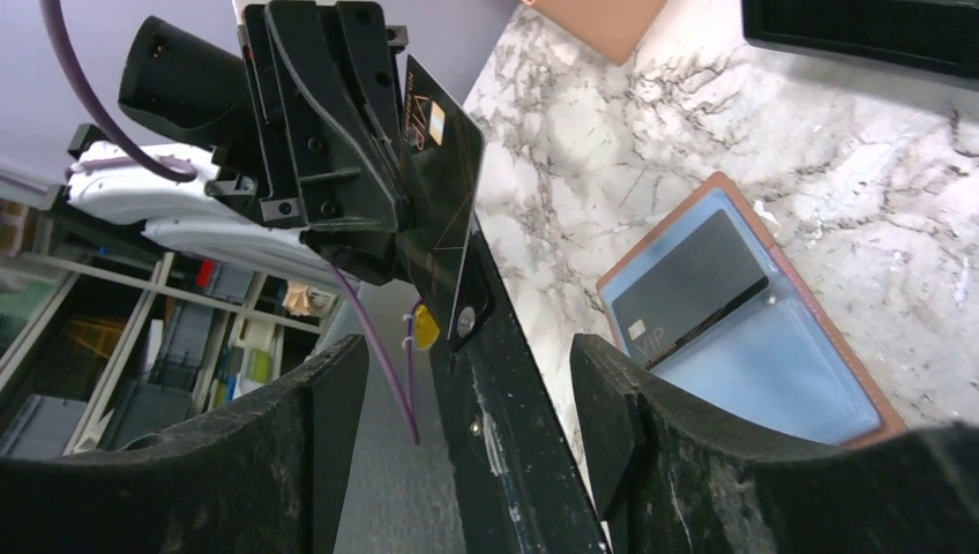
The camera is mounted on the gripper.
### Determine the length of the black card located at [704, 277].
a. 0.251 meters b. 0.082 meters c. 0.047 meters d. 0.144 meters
b

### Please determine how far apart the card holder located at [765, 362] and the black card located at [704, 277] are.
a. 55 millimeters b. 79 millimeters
a

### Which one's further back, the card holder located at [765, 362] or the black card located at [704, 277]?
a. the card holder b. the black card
b

